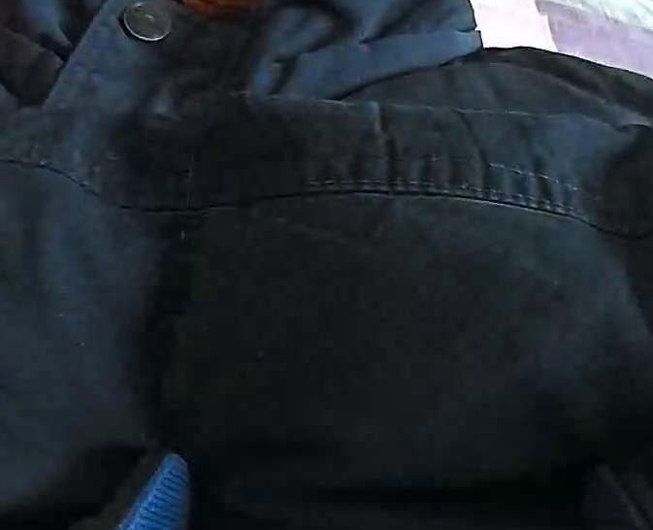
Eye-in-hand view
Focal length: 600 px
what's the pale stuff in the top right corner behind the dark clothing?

pale pink and lilac fabric

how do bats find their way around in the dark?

most bats use echolocation, making sounds and listening for the echoes.

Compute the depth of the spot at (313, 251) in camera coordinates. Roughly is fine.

The camera is 111 millimetres from the spot at (313, 251).

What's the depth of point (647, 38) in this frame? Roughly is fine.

About 355 millimetres.

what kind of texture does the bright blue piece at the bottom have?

fine ridges

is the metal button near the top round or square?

round

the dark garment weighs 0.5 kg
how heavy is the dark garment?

0.5 kg

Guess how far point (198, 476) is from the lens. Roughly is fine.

108 millimetres.

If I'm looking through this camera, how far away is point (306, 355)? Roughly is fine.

Approximately 106 millimetres.

